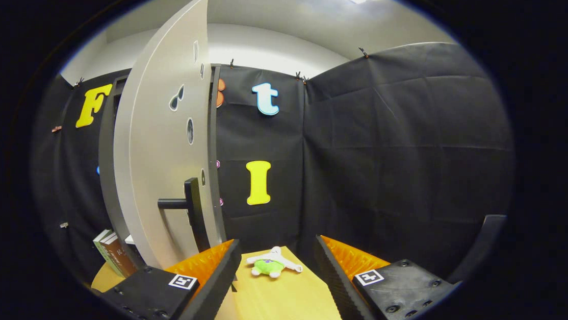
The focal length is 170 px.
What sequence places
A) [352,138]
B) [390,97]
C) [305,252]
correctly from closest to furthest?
1. [390,97]
2. [352,138]
3. [305,252]

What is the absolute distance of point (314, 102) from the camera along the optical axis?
1.042 m

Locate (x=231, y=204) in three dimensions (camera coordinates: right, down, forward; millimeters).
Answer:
(-313, 303, 936)

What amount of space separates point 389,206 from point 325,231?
0.497 meters

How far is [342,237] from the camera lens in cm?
83.4

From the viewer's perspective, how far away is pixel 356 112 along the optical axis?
77.8cm

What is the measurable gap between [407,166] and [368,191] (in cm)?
24.6

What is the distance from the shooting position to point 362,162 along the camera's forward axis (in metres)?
0.764

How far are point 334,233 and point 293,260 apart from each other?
1.150ft

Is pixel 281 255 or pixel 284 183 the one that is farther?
pixel 284 183

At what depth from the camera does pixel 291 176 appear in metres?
1.089

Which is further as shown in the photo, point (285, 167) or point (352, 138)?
point (285, 167)

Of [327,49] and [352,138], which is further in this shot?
[327,49]

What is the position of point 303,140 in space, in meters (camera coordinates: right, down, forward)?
(0.134, -0.152, 1.124)

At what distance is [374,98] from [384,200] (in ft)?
1.802

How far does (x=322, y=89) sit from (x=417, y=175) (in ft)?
2.591

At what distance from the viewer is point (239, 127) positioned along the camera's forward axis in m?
0.940

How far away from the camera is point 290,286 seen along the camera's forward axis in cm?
49.0

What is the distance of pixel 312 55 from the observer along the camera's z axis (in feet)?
3.941

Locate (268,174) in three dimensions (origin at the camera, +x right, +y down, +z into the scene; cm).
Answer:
(-9.5, 10.4, 102.4)

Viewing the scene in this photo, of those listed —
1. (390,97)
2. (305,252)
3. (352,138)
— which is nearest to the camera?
(390,97)

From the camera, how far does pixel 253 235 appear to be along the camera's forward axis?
0.996 metres

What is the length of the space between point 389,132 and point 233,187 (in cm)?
88.7
